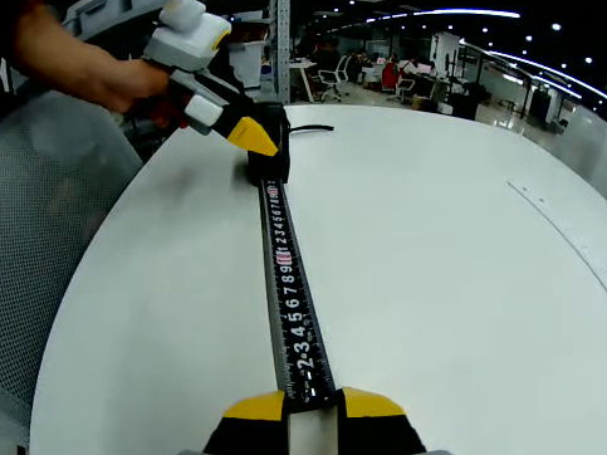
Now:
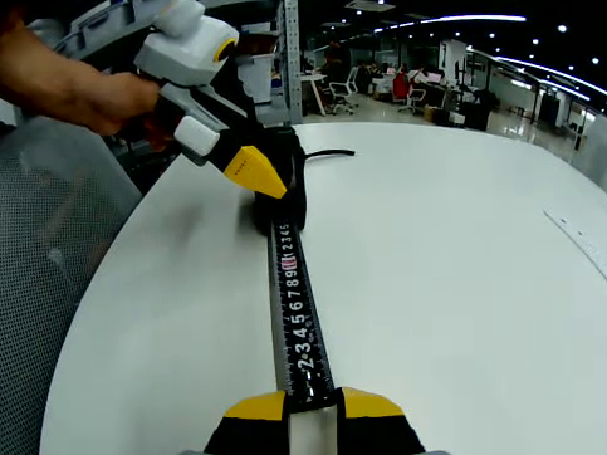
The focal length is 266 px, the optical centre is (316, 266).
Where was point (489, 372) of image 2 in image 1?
[438, 291]
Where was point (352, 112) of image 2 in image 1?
[340, 100]
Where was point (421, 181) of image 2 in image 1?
[391, 153]
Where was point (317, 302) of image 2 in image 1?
[292, 233]
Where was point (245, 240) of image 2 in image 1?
[238, 190]
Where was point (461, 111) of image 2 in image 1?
[450, 102]
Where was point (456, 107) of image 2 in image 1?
[445, 98]
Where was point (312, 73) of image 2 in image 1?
[301, 60]
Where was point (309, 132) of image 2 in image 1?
[297, 112]
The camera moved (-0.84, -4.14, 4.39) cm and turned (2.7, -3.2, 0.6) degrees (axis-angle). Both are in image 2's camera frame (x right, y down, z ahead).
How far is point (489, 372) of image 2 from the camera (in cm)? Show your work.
Match in image 1: (438, 291)
Lens distortion: too large to triangulate
Depth by eye ≈ 13.3 cm
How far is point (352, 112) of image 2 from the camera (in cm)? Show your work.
Match in image 1: (340, 100)
Lens distortion: too large to triangulate
Depth by eye ≈ 376.8 cm
